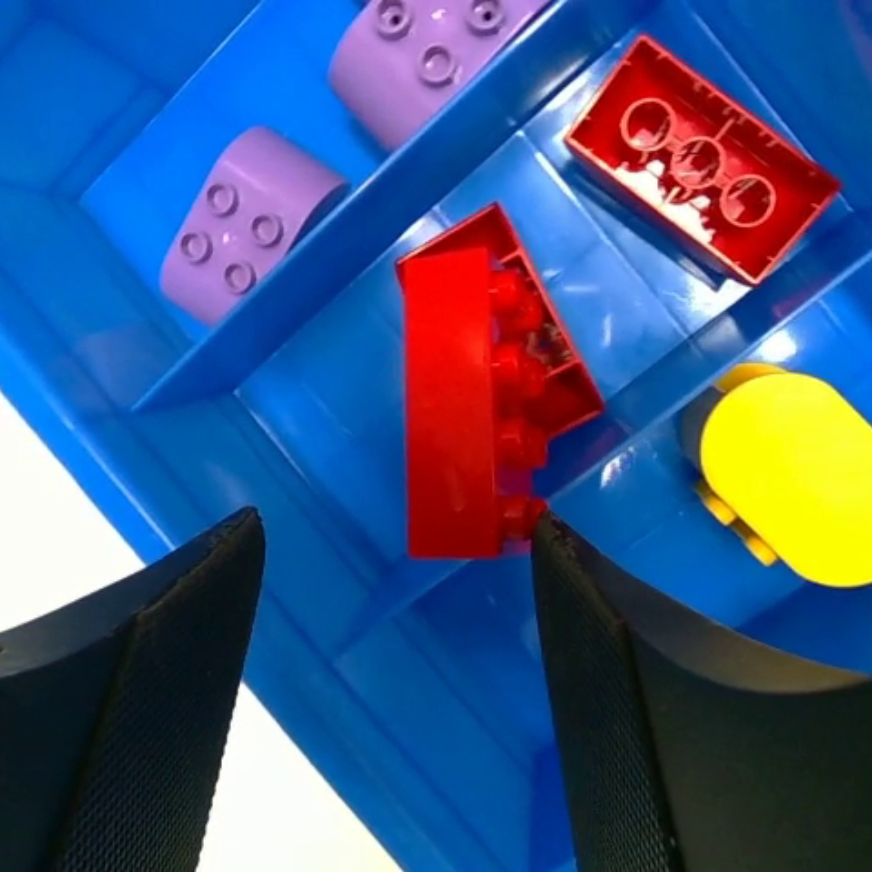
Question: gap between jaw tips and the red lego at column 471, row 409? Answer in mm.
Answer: About 29 mm.

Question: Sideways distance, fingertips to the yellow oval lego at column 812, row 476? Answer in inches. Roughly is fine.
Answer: 4 in to the right.

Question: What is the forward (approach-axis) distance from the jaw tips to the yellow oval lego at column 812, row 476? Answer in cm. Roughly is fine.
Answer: About 3 cm.

